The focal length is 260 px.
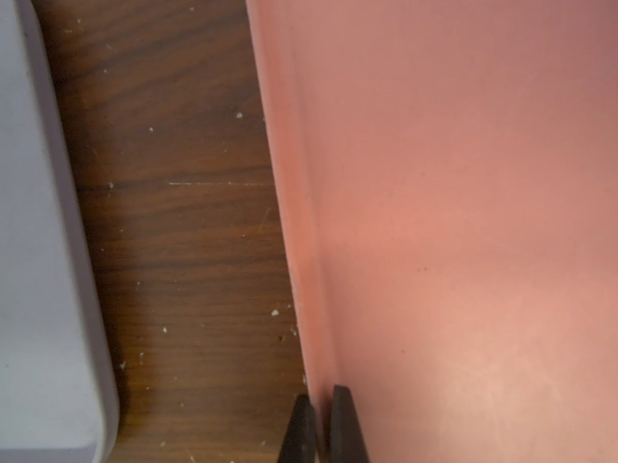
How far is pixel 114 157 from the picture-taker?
0.355ft

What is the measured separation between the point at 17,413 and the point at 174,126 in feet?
0.511

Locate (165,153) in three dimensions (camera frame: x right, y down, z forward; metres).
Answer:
(-0.057, -0.029, 0.104)

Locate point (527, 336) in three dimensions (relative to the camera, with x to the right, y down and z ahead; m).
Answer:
(0.072, 0.032, 0.084)

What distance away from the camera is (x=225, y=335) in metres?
0.104

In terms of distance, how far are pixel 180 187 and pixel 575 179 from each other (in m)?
0.135

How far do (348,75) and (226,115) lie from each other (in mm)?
46

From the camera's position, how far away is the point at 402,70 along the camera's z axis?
8.7 cm

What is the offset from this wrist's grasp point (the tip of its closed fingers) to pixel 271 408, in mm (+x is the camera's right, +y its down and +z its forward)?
(-14, 13, 9)

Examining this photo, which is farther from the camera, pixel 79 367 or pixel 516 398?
pixel 79 367

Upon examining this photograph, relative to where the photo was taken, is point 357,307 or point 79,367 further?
point 79,367

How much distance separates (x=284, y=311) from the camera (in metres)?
0.099

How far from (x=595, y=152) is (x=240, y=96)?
0.378ft

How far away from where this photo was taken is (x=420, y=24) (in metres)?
0.086

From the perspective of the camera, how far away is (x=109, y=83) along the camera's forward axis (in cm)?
10.7

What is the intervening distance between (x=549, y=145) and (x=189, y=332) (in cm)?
14.2

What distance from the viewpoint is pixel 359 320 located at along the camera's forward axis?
9.3cm

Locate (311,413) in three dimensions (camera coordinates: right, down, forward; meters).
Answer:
(0.001, 0.051, 0.076)

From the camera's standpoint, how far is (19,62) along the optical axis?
0.110 meters

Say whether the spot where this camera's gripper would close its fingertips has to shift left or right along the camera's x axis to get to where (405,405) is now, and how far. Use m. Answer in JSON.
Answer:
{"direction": "right", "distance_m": 0.035}

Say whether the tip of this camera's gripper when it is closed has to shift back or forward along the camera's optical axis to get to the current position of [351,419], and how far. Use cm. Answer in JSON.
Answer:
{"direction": "back", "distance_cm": 1.9}

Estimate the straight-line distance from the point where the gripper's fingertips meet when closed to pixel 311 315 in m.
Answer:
0.025

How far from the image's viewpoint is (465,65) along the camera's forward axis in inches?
3.31

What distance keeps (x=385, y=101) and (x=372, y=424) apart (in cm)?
10.9
